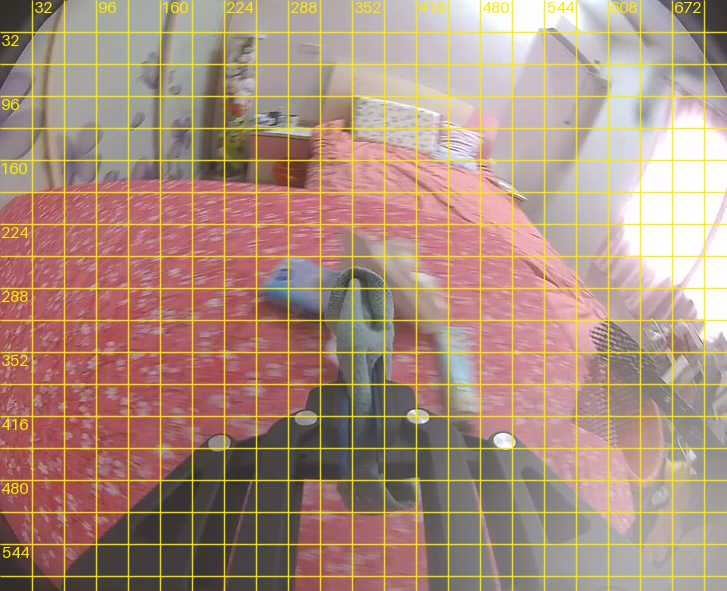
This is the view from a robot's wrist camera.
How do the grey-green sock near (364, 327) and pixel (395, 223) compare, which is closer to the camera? The grey-green sock near (364, 327).
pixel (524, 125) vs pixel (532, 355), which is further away Pixel (524, 125).
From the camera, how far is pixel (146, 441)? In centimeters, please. 12 cm.
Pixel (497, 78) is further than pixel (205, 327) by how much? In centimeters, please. 142 cm.
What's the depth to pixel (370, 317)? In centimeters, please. 12 cm.
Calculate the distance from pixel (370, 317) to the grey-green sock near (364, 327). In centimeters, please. 1 cm.
